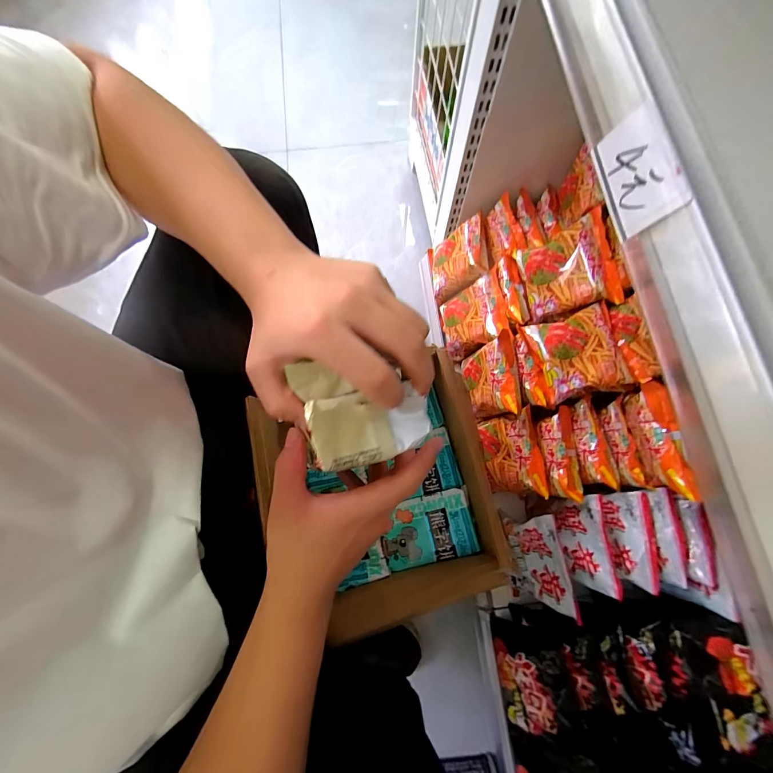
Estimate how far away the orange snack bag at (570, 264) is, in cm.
54.7
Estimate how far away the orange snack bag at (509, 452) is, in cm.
56.5
